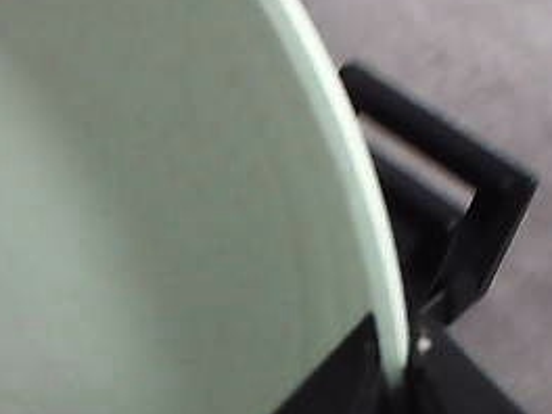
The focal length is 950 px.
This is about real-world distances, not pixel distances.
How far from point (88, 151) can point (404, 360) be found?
73mm

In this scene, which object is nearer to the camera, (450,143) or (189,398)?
(189,398)

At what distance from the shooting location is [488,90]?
26.02 inches

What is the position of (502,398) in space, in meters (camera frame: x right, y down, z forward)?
(0.025, 0.021, 0.102)

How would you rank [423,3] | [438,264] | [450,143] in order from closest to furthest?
[438,264] < [450,143] < [423,3]

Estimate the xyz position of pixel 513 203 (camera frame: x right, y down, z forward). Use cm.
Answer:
(11.4, -0.1, 44.6)

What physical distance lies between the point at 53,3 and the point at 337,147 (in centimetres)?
6.1

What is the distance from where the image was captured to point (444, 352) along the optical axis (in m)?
0.12

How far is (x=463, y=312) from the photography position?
1.579ft

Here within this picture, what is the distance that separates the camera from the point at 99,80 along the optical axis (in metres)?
0.16

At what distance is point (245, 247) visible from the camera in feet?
0.50

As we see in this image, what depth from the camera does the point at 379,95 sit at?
48.0cm

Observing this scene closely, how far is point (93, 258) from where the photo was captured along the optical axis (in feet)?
0.56

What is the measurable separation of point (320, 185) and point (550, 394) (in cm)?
35.6

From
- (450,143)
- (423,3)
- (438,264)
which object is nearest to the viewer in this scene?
(438,264)

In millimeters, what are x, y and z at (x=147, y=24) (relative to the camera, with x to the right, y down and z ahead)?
(-19, -28, 145)

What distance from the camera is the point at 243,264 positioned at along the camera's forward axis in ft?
0.50

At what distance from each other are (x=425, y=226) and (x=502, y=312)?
0.10 metres

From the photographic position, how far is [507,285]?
19.88 inches

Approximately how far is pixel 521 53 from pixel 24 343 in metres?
0.60

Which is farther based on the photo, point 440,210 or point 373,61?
point 373,61

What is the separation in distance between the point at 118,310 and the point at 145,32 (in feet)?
0.17
